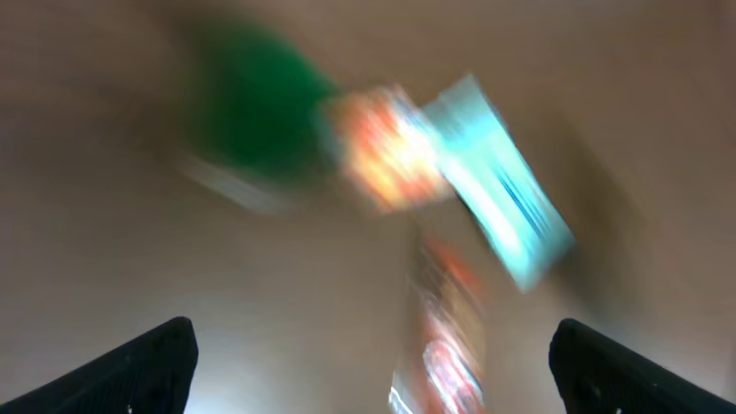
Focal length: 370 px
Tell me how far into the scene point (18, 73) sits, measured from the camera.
The depth is 20.0 centimeters.
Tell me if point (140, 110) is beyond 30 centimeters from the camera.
no
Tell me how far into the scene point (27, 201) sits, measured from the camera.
It's roughly 19.5 centimeters from the lens.
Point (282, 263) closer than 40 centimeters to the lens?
yes
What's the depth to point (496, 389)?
Its depth is about 30.9 centimeters.
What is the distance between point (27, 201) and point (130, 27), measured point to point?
Estimated: 11.7 centimeters.
